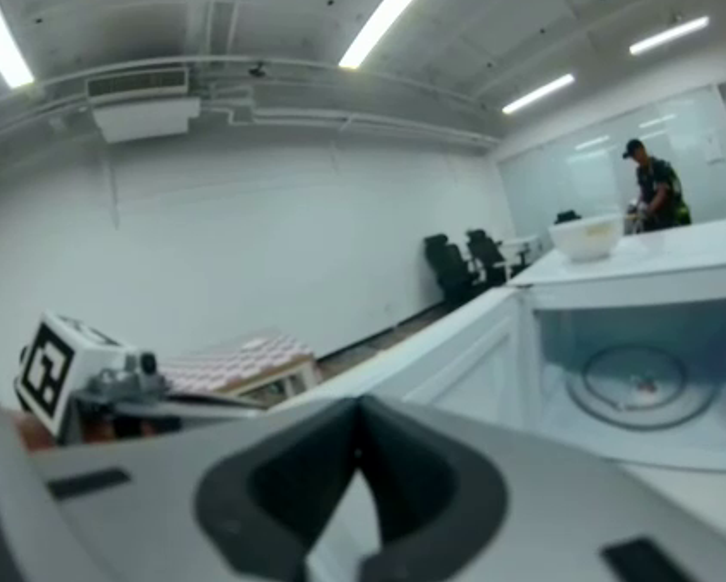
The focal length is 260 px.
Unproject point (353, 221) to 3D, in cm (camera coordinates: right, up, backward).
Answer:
(-12.0, 90.0, -325.9)

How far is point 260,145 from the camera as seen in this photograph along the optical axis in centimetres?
272.3

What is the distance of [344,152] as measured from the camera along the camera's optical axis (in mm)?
3264

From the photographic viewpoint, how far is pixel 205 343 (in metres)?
2.395

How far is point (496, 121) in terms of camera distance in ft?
15.013

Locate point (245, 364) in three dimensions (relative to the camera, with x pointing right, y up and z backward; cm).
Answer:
(-54.6, -34.7, -112.9)

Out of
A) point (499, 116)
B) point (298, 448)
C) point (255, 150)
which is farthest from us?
point (499, 116)

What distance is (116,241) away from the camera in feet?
6.452

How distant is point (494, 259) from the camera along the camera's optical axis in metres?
3.255

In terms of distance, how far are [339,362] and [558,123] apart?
552.4 centimetres

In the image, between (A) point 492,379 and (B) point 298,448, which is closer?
(B) point 298,448

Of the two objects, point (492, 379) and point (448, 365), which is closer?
point (448, 365)

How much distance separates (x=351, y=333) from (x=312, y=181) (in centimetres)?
195.5

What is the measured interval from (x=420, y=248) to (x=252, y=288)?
94.52 inches

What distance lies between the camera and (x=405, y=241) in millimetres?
3627

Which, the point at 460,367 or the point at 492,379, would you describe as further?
the point at 492,379

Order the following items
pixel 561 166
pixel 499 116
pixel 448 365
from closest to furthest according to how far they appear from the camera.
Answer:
pixel 448 365 < pixel 561 166 < pixel 499 116

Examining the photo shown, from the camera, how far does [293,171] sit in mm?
2909

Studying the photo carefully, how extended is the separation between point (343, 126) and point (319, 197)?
95.5 centimetres

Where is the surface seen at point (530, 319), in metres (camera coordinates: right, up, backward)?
(0.205, -0.037, -0.287)

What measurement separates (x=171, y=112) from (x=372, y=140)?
2674mm

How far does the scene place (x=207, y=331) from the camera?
94.84 inches

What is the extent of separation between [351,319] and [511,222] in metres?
4.147
